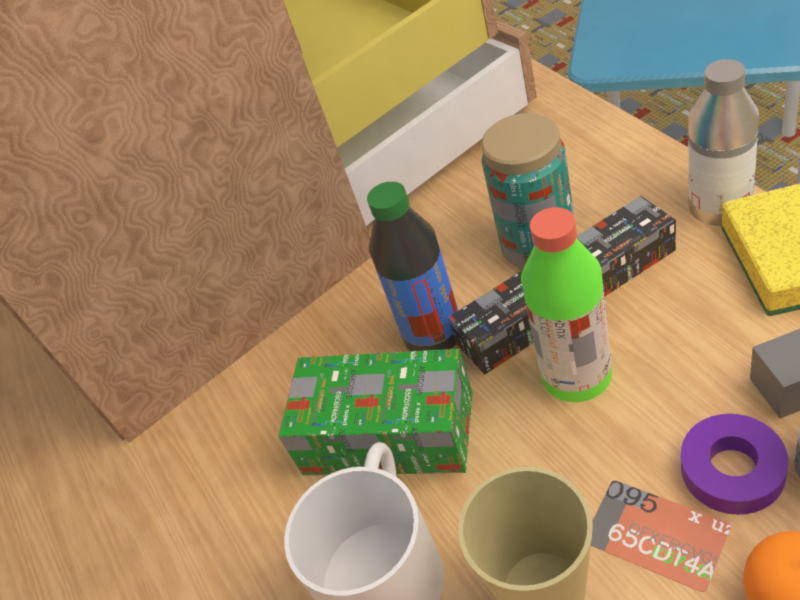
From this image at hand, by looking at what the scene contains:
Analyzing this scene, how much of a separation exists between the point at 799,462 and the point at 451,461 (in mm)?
242

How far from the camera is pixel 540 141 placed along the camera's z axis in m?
0.710

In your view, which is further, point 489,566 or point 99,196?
point 99,196

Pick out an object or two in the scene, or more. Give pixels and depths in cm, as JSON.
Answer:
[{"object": "card", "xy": [659, 535], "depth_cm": 60.5}, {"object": "bottle", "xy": [566, 309], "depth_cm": 61.0}]

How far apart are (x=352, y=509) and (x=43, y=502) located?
0.298m

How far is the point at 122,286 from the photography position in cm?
69.5

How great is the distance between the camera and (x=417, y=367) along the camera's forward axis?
678 millimetres

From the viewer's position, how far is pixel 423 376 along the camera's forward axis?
0.670 meters

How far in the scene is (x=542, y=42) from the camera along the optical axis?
245.6 cm

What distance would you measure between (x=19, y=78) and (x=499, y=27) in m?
0.496

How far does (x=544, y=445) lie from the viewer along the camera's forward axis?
67.4 cm

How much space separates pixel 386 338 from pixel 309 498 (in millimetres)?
215

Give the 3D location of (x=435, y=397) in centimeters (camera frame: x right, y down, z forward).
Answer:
(2.7, 7.3, 65.5)

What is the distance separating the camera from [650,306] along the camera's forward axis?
738 millimetres

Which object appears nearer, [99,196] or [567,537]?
[567,537]

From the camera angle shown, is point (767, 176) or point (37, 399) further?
point (767, 176)

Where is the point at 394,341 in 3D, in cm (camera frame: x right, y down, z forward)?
(-0.5, 3.7, 78.1)

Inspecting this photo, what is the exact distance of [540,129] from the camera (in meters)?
0.721
